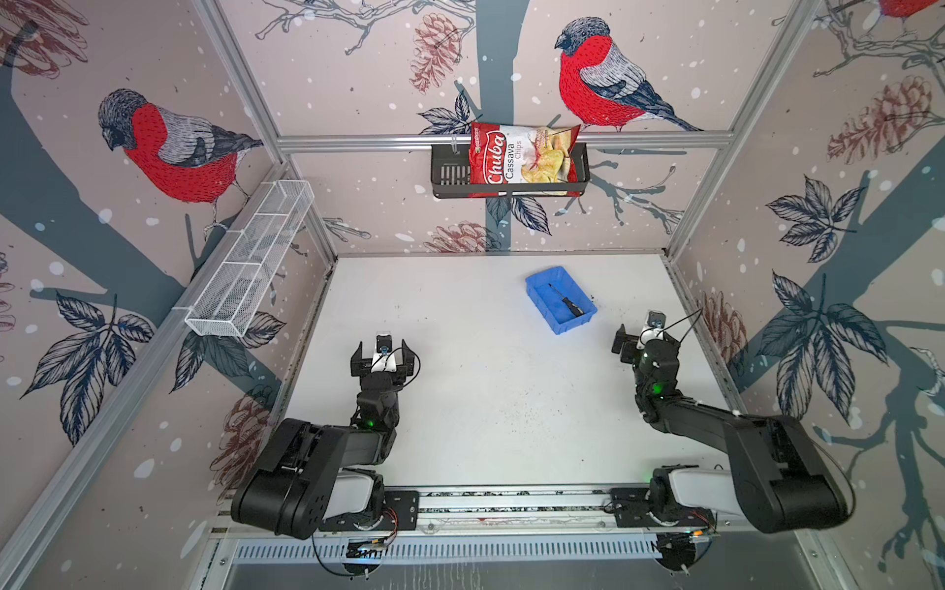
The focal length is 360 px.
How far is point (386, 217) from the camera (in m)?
1.162
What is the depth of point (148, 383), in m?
0.564
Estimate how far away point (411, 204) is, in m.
1.131
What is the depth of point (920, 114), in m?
0.544
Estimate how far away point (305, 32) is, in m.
0.784
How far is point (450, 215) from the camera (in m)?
1.167
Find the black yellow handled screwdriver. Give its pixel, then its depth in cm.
(576, 311), 105.3 cm
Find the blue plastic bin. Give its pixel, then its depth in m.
(547, 289), 1.126 m
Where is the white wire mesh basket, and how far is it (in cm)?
(226, 307), 70.8 cm
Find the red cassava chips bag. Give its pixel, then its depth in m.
(498, 153), 0.891 m
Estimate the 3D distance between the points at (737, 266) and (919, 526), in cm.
56.9
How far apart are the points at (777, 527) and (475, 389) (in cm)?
62.4
